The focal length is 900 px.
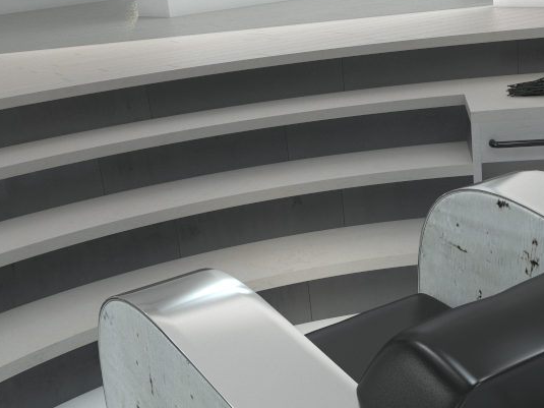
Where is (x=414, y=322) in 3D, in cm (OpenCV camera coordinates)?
(26, 21, 161)

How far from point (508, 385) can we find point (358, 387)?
20cm

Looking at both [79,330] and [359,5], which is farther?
[359,5]

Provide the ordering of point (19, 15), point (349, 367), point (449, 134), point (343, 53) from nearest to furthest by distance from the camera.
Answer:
point (349, 367)
point (449, 134)
point (343, 53)
point (19, 15)

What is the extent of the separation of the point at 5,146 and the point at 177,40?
1.68 meters

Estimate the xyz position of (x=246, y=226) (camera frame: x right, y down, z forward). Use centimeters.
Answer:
(-8, 7, 299)

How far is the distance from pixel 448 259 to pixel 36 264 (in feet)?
4.75

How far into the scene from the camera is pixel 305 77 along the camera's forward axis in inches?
142

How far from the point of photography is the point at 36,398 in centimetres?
235

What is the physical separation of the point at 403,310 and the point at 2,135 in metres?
2.08

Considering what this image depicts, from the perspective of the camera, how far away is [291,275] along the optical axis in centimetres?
269

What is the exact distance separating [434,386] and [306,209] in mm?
2125

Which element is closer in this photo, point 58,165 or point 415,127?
point 58,165

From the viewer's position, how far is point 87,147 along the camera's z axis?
10.2 ft

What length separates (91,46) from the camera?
501 cm

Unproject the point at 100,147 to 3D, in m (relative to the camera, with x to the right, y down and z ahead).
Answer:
(-0.59, -0.19, 3.11)

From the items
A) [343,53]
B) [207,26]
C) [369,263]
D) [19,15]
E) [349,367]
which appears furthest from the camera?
[19,15]

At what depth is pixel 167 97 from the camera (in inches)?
138

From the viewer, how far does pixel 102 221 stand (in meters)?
2.83

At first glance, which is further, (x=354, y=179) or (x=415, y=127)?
(x=415, y=127)

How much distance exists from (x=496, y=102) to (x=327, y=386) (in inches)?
86.0

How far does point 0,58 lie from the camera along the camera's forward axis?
4914 mm

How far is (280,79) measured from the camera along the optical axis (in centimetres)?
360
